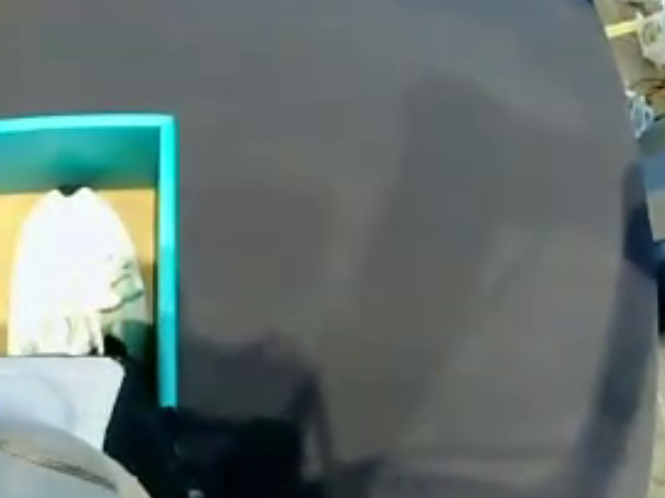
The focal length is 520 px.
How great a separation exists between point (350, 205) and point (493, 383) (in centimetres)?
23.1

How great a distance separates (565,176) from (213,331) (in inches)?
18.12

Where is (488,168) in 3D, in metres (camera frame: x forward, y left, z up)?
(0.555, -0.174, 0.091)

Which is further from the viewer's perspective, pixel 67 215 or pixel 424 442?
pixel 424 442

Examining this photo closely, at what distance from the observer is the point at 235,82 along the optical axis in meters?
0.472

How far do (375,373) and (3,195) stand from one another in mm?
366

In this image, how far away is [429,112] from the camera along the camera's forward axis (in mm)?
541

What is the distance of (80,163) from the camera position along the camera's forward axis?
1.119 feet

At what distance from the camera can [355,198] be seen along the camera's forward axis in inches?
19.32

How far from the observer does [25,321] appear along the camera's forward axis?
301 mm

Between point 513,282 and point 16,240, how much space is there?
486 millimetres

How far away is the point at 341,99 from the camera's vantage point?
0.506m

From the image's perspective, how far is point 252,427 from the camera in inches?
16.58

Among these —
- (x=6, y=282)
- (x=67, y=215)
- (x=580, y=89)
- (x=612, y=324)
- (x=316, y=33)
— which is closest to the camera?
(x=67, y=215)

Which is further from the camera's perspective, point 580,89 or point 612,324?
point 580,89

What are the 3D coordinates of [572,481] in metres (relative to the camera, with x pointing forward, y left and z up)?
(0.539, -0.307, -0.254)

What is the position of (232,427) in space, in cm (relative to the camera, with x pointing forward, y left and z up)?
(41.5, 8.2, -15.0)

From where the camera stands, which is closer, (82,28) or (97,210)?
(97,210)

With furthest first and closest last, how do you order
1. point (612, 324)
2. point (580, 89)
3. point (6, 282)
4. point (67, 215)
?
point (580, 89) → point (612, 324) → point (6, 282) → point (67, 215)

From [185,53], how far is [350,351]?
1.041 feet

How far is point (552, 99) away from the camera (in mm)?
618

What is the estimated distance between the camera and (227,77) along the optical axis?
470 millimetres

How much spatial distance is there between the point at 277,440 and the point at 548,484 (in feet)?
1.102
